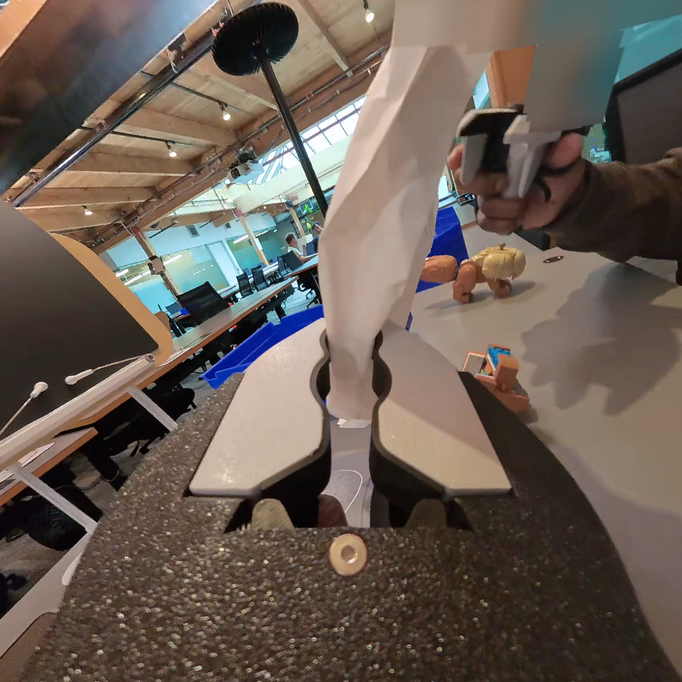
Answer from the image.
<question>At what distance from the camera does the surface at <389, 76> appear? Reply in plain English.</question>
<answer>The surface at <389, 76> lies at roughly 0.076m from the camera.</answer>
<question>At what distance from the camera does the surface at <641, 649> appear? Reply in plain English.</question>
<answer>The surface at <641, 649> lies at roughly 0.041m from the camera.</answer>
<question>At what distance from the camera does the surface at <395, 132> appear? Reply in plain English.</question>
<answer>The surface at <395, 132> lies at roughly 0.077m from the camera.</answer>
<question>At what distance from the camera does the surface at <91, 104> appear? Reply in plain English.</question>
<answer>The surface at <91, 104> lies at roughly 2.168m from the camera.</answer>
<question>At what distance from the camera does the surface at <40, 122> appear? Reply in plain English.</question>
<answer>The surface at <40, 122> lies at roughly 2.326m from the camera.</answer>
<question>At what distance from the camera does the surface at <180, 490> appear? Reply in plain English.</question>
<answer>The surface at <180, 490> lies at roughly 0.064m from the camera.</answer>
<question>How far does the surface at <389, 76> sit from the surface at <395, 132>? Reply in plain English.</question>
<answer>The distance of the surface at <395, 132> from the surface at <389, 76> is about 0.013m.</answer>
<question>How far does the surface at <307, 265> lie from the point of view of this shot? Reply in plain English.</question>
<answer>From the lens, the surface at <307, 265> is about 4.484m away.</answer>
